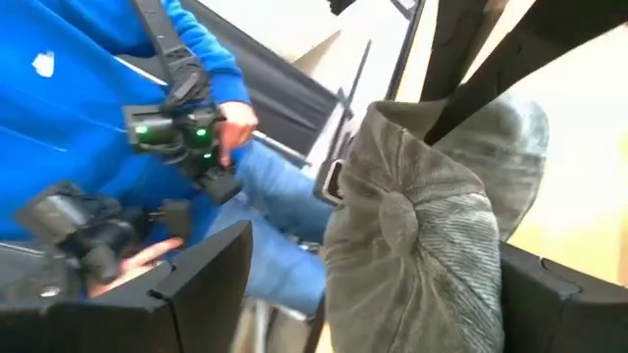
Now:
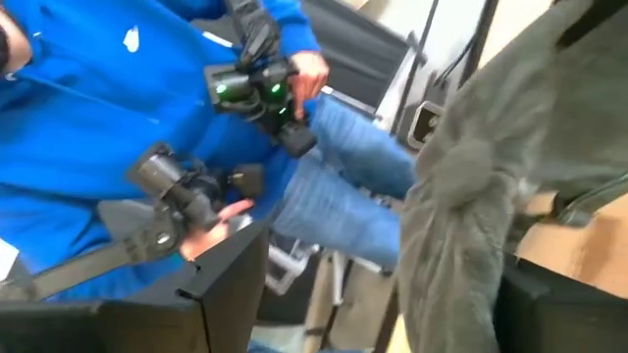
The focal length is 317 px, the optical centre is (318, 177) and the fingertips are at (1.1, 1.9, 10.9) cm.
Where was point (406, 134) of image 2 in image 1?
[321, 187]
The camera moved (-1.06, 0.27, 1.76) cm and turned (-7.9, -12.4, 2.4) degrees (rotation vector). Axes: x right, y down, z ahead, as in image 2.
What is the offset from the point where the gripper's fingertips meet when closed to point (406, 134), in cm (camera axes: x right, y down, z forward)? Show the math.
Match in image 1: (321, 187)
Lens distortion: small
With the camera's turn undone = (321, 187) rotated by (7.9, 12.4, -2.4) degrees = (391, 141)
Shift in x = 391 - 406 = -15 px
Pixels from centre = 391 - 318 = 73 px
Depth = (focal length * move right - pixels from centre * move ahead) / shift = (317 * (-1.06) - 73 * 1.76) / (-15) = (-336.02 - 128.48) / (-15) = -464.5 / (-15) = 31.0 cm
Right of the camera = (x - centre x) * depth / focal length = (406 - 318) * 31.0 / 317 = 8.6 cm
Down from the camera = (y - centre y) * depth / focal length = (134 - 177) * 31.0 / 317 = -4.2 cm
From the fingertips = (right, down, depth) - fingertips = (8.6, -4.2, 31.0) - (1.1, 1.9, 10.9) = (7.5, -6.1, 20.1) cm
Would the fingertips close on that exact spot? no
